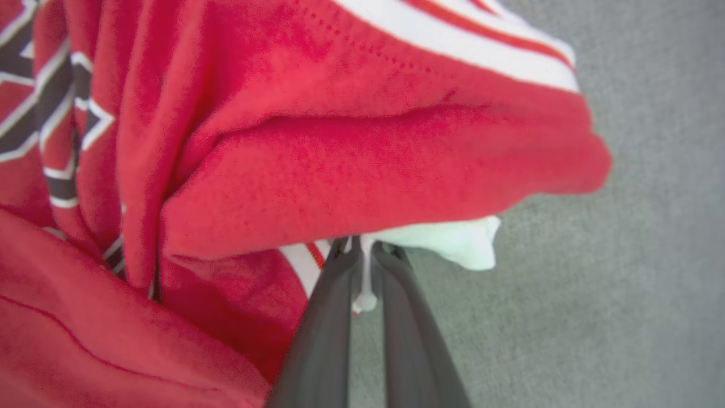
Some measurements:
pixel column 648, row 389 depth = 13.4 cm
